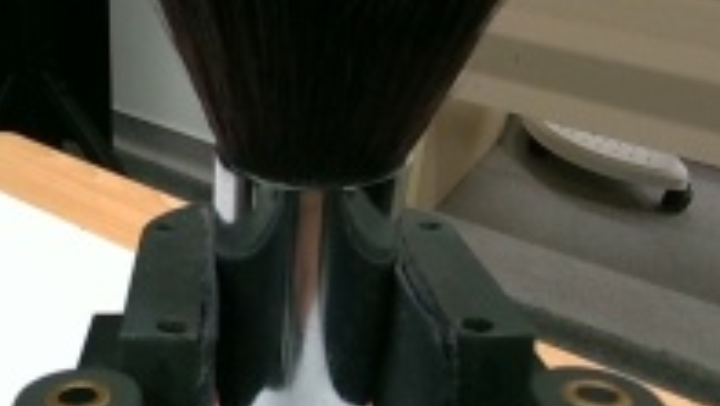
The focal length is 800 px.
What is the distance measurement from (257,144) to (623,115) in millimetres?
1414

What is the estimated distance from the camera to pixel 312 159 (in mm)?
81

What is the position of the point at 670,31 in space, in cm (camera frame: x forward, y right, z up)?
(131.9, 46.7, 26.3)

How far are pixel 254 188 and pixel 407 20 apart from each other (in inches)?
0.94

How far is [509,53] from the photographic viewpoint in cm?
145.7

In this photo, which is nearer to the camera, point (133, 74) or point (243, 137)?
point (243, 137)

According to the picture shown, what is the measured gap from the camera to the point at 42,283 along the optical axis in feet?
1.501

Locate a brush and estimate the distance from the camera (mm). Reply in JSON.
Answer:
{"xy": [312, 60], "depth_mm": 75}

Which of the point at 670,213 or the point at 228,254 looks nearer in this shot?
the point at 228,254

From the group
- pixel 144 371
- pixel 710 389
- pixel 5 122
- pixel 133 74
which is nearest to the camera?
pixel 144 371

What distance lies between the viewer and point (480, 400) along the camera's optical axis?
0.078 metres

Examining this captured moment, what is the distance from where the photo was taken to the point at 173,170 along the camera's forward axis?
184.5 cm

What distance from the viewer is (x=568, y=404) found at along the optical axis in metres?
0.074

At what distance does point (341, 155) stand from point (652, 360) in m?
1.481

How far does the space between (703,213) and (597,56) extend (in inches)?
27.06

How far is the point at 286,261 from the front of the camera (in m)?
0.086

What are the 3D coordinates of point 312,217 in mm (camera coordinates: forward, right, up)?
(84, -5, -2)

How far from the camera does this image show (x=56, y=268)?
1.553ft
